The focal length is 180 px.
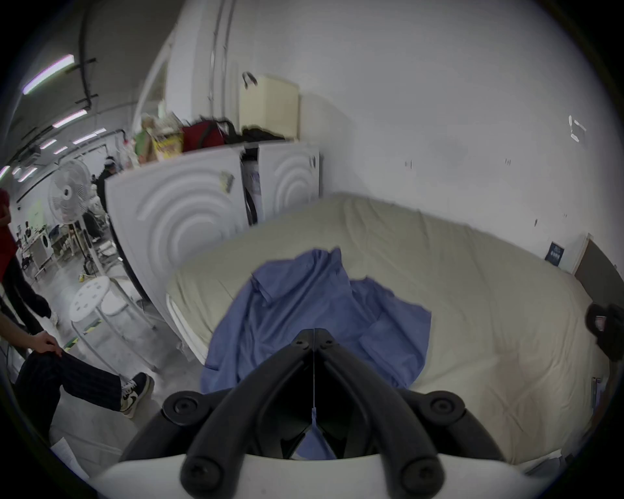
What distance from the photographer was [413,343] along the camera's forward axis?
0.832ft

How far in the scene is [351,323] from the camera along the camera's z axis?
0.998 feet

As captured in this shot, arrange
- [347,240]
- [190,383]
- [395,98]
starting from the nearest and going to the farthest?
[347,240], [190,383], [395,98]

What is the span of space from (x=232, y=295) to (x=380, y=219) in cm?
54.7

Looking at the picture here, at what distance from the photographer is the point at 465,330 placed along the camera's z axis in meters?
0.263

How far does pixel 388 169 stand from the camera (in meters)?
1.046

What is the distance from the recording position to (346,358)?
0.074 m

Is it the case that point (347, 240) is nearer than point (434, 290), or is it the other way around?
point (434, 290)

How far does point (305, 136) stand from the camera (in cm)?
103.2

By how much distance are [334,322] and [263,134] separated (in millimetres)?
871

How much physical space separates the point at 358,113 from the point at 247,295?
1.224 m

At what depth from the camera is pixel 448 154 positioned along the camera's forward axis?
0.786 meters

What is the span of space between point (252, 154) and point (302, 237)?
51.7cm

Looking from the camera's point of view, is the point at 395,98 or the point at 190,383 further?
the point at 395,98

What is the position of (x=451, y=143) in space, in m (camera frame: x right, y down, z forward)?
(0.797, -0.611, 0.738)

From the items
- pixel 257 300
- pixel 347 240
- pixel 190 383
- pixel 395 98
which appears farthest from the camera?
pixel 395 98

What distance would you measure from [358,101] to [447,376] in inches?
53.35

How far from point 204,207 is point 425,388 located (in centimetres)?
82.7

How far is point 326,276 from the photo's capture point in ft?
1.289

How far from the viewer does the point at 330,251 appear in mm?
474

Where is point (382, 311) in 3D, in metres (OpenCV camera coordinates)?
(0.134, 0.117, 0.325)

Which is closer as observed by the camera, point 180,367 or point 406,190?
point 180,367

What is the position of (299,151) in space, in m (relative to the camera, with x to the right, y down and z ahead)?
(-0.072, -0.576, 0.975)
